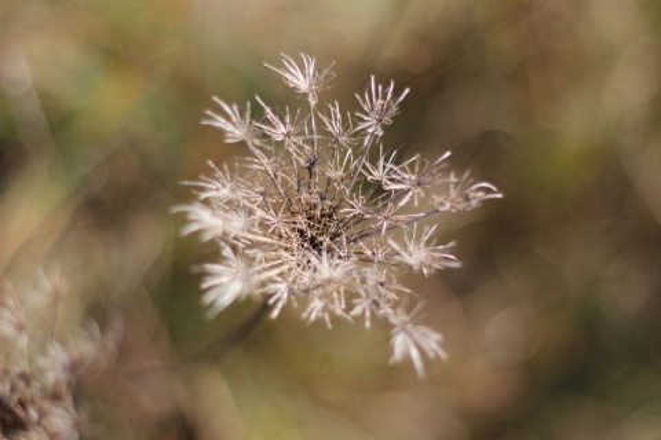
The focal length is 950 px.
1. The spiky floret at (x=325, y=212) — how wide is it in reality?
Measured across, the spiky floret at (x=325, y=212) comes to 0.06 meters.
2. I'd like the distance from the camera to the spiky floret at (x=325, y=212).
The spiky floret at (x=325, y=212) appears at a camera distance of 0.18 meters.
